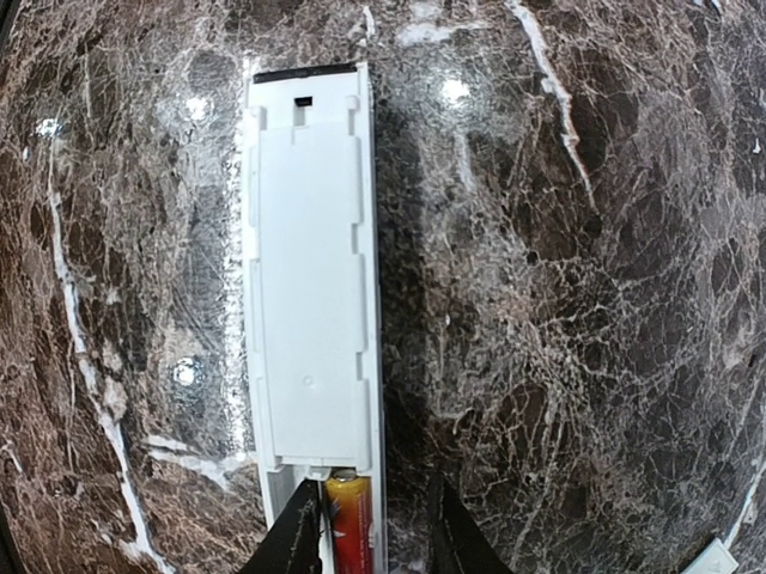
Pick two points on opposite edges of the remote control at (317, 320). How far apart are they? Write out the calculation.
Physical size ≈ 2.9 cm
Edge pixels: (246, 323), (380, 318)
Size in the image = √((380 − 246)² + (323 − 318)²) = 134 px
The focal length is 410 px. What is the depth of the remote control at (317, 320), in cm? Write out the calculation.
Depth = focal length × physical size ÷ size in the image = 410 × 2.9 ÷ 134 = 8.9 cm
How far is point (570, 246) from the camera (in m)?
0.101
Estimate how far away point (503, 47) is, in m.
0.101
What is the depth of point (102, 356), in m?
0.115
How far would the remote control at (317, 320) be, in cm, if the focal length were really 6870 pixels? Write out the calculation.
Depth = focal length × physical size ÷ size in the image = 6870 × 2.9 ÷ 134 = 148.7 cm
